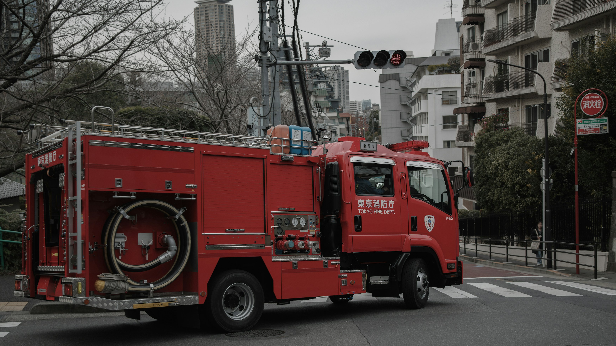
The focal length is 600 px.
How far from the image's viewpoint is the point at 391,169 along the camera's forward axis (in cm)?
1133

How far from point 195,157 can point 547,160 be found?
17.9 metres

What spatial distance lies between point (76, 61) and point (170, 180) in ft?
26.2

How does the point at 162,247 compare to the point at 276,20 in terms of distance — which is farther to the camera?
the point at 276,20

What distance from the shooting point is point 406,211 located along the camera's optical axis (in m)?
11.4

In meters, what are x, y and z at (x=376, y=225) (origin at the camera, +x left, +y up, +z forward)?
(-1.25, -0.96, 10.83)

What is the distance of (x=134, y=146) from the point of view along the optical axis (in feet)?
26.3

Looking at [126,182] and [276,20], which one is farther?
[276,20]

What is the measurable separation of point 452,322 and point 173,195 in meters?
4.91

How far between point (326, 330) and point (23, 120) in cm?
1060

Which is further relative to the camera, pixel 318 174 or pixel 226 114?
pixel 226 114

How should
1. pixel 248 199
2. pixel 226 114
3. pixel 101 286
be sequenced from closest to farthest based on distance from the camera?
pixel 101 286
pixel 248 199
pixel 226 114

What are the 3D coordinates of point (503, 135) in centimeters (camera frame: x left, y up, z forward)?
(-1194, 226, 3630)

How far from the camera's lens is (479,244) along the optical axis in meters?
30.9

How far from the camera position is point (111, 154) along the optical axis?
7.81 m

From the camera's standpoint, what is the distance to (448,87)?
6714 centimetres

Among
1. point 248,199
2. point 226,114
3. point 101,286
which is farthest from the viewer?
point 226,114

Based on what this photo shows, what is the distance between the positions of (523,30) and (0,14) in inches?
1163

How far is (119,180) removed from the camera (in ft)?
25.6

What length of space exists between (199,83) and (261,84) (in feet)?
29.5

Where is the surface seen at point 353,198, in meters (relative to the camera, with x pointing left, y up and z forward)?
(-0.81, -0.44, 10.53)

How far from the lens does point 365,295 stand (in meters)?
14.7

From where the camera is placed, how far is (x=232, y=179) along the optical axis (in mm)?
9049
